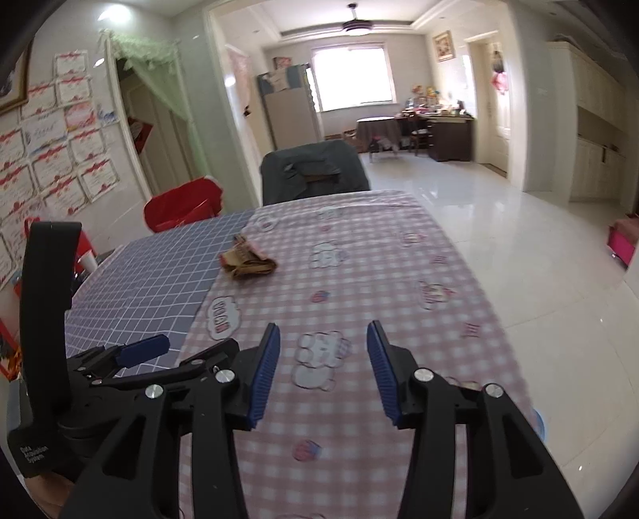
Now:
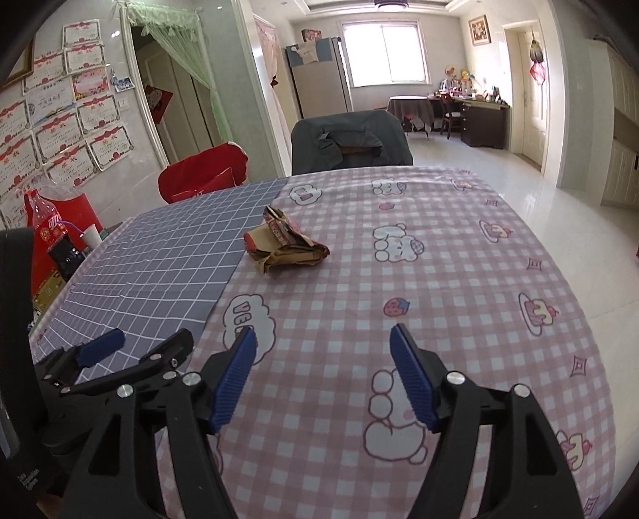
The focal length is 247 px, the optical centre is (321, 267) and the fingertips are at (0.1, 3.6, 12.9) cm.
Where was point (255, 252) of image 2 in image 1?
[226, 267]
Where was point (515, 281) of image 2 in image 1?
[417, 273]
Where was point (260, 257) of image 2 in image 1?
[230, 270]
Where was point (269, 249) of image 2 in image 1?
[236, 264]
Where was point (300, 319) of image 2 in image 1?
[257, 308]
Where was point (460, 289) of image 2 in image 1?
[369, 282]
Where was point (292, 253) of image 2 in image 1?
[252, 266]
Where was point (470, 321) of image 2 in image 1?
[371, 302]
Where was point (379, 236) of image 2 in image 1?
[315, 251]
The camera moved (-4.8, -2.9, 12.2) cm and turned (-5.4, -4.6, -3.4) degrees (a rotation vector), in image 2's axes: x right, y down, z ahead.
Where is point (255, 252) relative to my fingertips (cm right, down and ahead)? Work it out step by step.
In image 1: (226, 267)
Lens distortion: small
Without the rotation = (226, 267) rotated by (5.4, 4.6, 3.4) degrees = (249, 239)
Disparity in y = 239 - 252 = -13 px
Pixels from centre = 239 - 267 = -28 px
Depth = (focal length * move down - pixels from centre * move ahead) / disparity = (247 * (-2.9) - (-28) * 12.2) / (-13) = (-716.3 - (-341.6)) / (-13) = -374.7 / (-13) = 28.8 cm
Right of the camera: about -7.9 cm
Down from the camera: about -1.8 cm
Offset = (right, down, depth) - fingertips = (-7.9, -1.8, 28.8) - (0.1, 3.6, 12.9) = (-8.0, -5.4, 15.9) cm
Is that point where the fingertips would close? no
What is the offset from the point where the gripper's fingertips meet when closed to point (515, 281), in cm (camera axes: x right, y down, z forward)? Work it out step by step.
In image 1: (417, 273)
Lens distortion: too large to triangulate
Estimated depth: about 21.3 cm
Right of the camera: about 21.8 cm
Down from the camera: about 1.6 cm
Offset = (right, down, depth) - fingertips = (21.8, 1.6, 21.3) - (0.1, 3.6, 12.9) = (21.7, -2.0, 8.4) cm
Is that point where the fingertips would close? no
